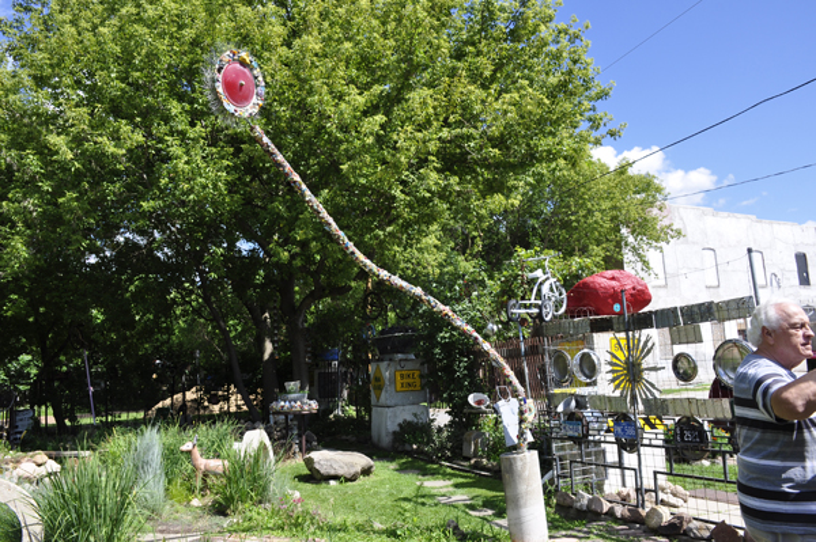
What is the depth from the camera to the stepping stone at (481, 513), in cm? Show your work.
Edges: (468, 513), (495, 511)
Real size across the line of sight ~ 35.8 cm
Size in pixels = sqrt((495 - 468)**2 + (513 - 511)**2) = 27 px
Focal length ~ 600 px
Distance from the camera = focal length * real size / size in pixels = 600 * 35.8 / 27 = 795.6 cm
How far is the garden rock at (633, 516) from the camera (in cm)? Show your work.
Edges: (621, 513), (645, 516)
Real size across the line of sight ~ 28.4 cm
Size in pixels = sqrt((645 - 621)**2 + (516 - 513)**2) = 24 px
Distance from the camera = focal length * real size / size in pixels = 600 * 28.4 / 24 = 710.0 cm
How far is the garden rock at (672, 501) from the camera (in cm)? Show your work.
Edges: (660, 498), (685, 503)
Real size across the line of sight ~ 31.5 cm
Size in pixels = sqrt((685 - 660)**2 + (503 - 498)**2) = 25 px
Distance from the camera = focal length * real size / size in pixels = 600 * 31.5 / 25 = 756.0 cm
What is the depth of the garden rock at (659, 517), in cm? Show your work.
Edges: (644, 517), (671, 517)
Real size across the line of sight ~ 29.4 cm
Size in pixels = 671 - 644 = 27 px
Distance from the camera = focal length * real size / size in pixels = 600 * 29.4 / 27 = 653.3 cm
